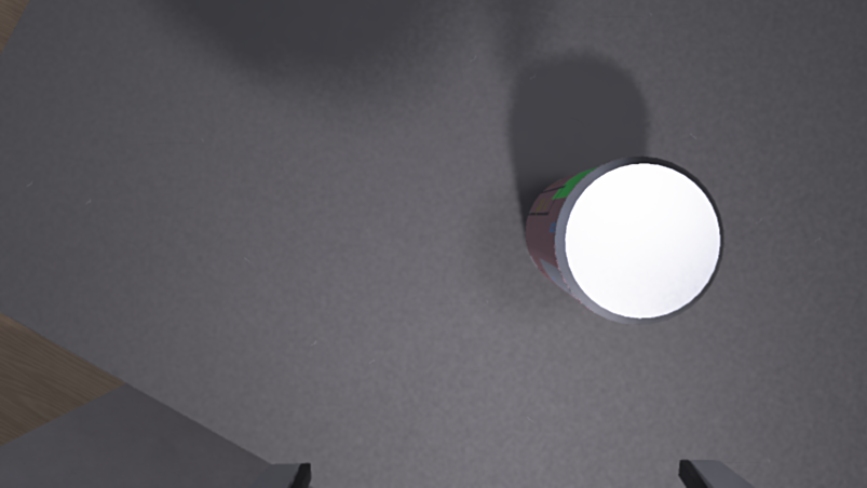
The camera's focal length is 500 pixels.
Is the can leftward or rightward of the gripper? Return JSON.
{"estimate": "right"}
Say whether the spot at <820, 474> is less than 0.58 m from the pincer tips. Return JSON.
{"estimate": true}
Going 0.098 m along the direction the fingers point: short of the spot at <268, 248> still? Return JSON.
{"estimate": true}
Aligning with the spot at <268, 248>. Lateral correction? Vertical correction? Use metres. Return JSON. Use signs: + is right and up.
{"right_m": -0.130, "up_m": 0.002}
